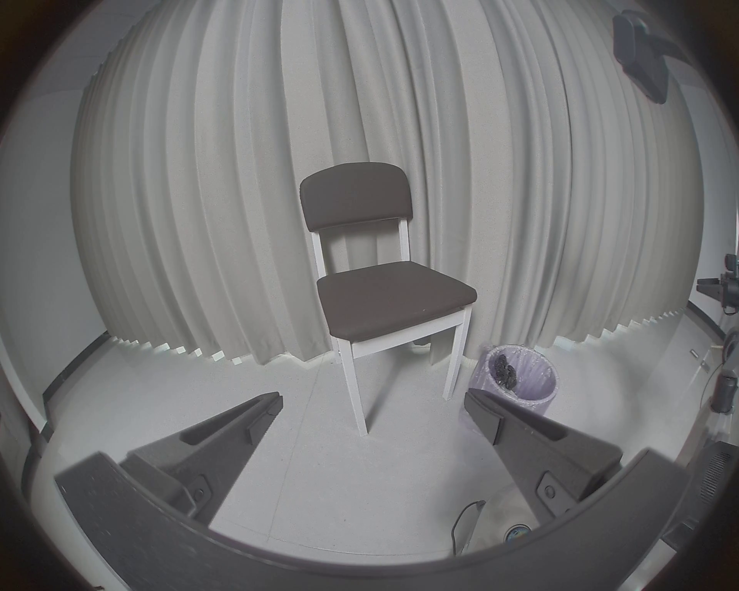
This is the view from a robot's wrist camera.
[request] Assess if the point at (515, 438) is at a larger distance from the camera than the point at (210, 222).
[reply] No
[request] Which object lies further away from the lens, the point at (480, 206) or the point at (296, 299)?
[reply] The point at (296, 299)
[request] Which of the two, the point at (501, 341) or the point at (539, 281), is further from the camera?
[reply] The point at (501, 341)
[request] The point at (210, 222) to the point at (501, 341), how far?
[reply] 131.3 centimeters
